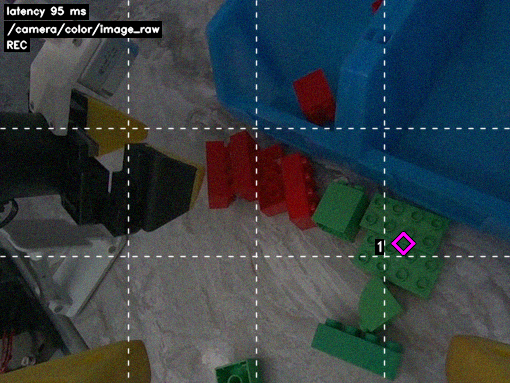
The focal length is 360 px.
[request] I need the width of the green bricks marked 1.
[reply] roughly 31 mm
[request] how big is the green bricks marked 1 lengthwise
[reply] roughly 63 mm
